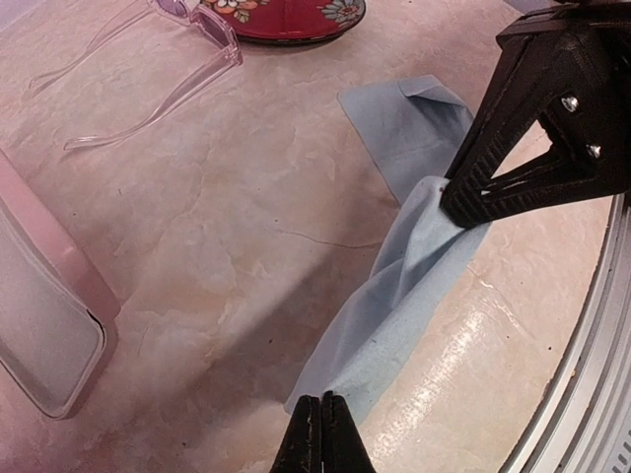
Query: Report the point-to-point distance between the dark red floral plate seen at (297,18) and the beige marbled worktop seen at (247,218). (Unit: centimetres) Number only.
Result: 21.0
Query: Distance of the beige marbled worktop seen at (247,218) from the lens in centimetres? Number only.
Result: 20.6
Query: Tell which is farther away: the dark red floral plate seen at (297,18) or the spot at pixel (312,199).
Result: dark red floral plate seen at (297,18)
Query: Can you tell how far the oblong pink case seen at (49,315) is from the camera in centimetres? Number only.
Result: 16.8
Query: If you measured from the camera, how much farther would the spot at pixel (381,451) be than the spot at pixel (517,80) in centimetres? Number only.
Result: 6.3
